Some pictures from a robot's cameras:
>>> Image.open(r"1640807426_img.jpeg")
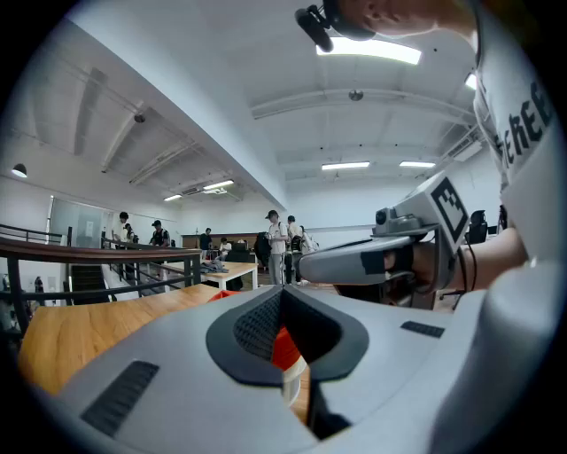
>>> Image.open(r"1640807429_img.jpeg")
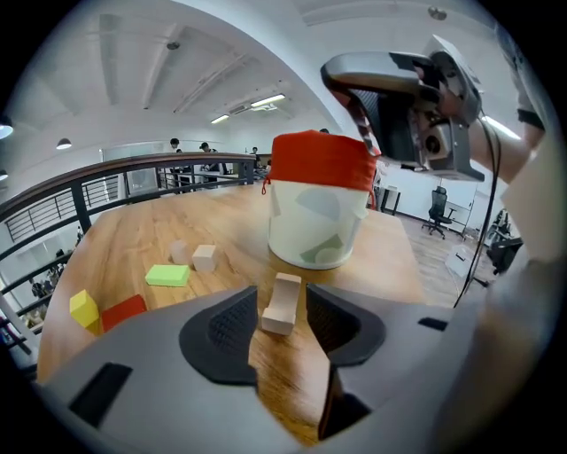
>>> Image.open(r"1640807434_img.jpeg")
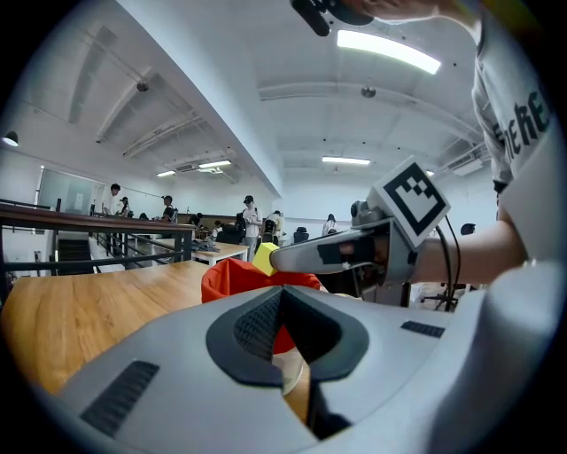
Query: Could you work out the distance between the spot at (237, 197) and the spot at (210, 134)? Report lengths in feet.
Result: 7.4 ft
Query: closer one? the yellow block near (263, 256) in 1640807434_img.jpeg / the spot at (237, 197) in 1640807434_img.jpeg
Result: the yellow block near (263, 256) in 1640807434_img.jpeg
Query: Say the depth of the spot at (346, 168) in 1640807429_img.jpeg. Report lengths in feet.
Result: 0.5 ft
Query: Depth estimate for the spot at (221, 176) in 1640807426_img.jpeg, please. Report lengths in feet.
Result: 13.3 ft
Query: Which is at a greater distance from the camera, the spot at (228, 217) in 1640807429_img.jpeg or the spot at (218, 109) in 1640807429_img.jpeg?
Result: the spot at (218, 109) in 1640807429_img.jpeg
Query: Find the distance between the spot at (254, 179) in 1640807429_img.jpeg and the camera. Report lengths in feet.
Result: 4.6 ft
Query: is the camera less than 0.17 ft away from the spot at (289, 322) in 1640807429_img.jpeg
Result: no
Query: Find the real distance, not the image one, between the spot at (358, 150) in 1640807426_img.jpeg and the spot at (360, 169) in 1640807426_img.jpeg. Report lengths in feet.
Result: 3.1 ft
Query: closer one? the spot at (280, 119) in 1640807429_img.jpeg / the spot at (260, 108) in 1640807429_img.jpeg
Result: the spot at (260, 108) in 1640807429_img.jpeg
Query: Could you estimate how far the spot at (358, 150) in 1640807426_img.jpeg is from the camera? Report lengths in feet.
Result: 10.2 ft
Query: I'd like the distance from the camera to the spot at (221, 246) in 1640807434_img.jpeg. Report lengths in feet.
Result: 5.4 ft
